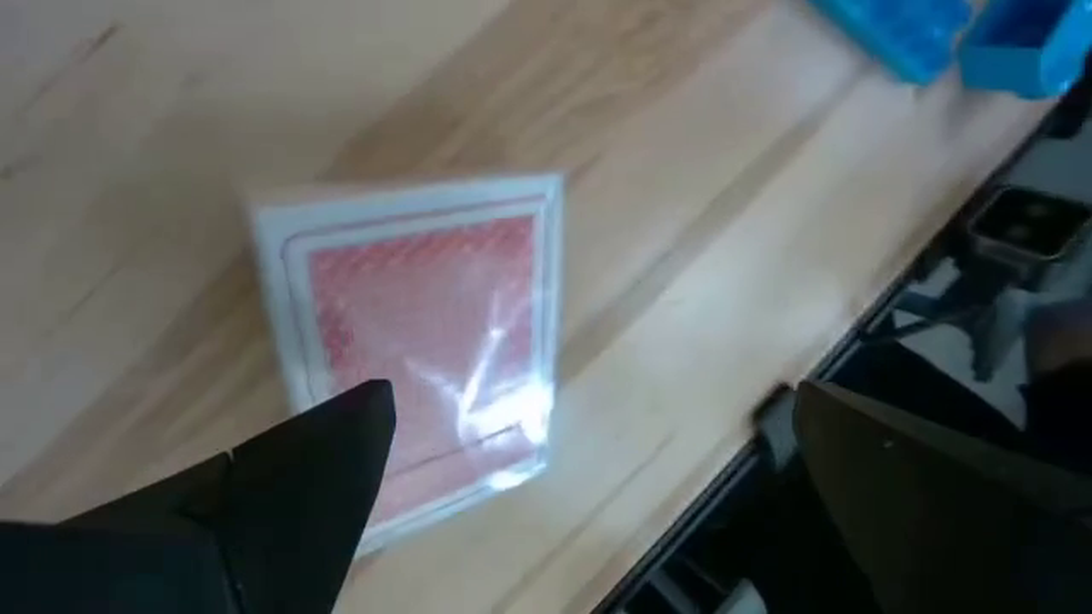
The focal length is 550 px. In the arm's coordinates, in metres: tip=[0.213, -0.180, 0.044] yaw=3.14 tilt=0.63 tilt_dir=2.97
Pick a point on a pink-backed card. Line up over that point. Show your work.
Pink-backed card: at (418, 348)
Going straight down, the gripper lands at: (488, 325)
Gap right in the image ≈ -0.019 m
Gap up in the image ≈ 0.000 m
Image right, in the arm's axes = (cos(yaw), sin(yaw)) = (cos(3.14), sin(3.14)) = (-1.000, 0.002)
Image up, in the arm's axes = (-sin(yaw), cos(yaw)) = (-0.002, -1.000)
Move = gap right · image right + gap up · image up = -0.019 · (-1.000, 0.002) + 0.000 · (-0.002, -1.000) = (0.019, 0.000) m
Target = tip + move = (0.213, -0.180) + (0.019, 0.000) = (0.232, -0.180) m
Distance to move = √(0.019² + 0.000²) = 0.019 m
Lined up before moving (within 0.02 m)? 0.019 < 0.02, so yes
